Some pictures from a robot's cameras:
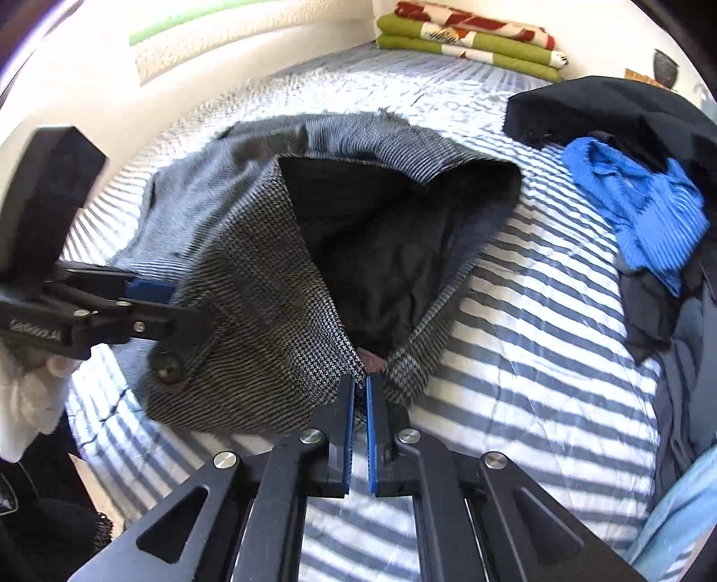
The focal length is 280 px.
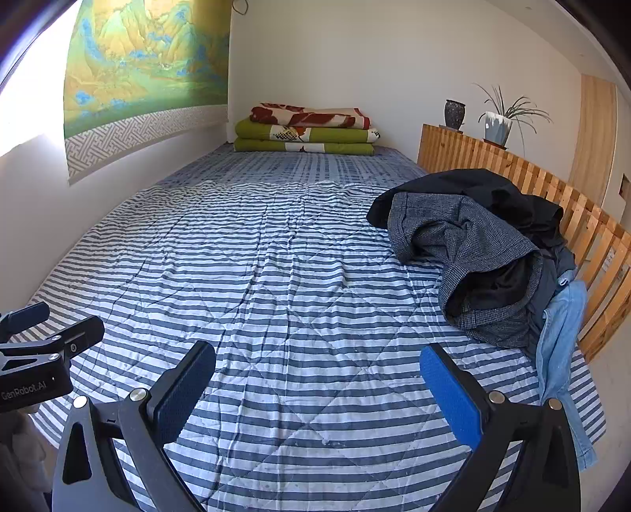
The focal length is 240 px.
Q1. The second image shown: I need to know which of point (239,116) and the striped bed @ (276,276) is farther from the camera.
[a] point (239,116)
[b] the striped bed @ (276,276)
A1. a

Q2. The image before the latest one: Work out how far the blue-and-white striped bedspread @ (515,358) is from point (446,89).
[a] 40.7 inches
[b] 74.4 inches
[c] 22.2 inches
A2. c

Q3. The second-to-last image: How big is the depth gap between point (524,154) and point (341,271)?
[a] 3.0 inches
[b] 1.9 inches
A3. a

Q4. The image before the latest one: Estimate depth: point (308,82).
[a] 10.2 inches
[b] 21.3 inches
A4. b

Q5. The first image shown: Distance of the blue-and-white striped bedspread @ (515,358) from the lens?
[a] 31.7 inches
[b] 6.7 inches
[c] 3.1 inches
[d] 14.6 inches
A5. b

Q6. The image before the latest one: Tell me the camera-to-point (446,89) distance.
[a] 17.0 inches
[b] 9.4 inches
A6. a

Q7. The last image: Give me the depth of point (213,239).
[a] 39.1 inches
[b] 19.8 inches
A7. b

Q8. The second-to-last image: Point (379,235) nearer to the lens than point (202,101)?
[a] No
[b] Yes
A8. b

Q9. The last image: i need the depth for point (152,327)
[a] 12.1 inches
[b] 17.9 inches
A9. a

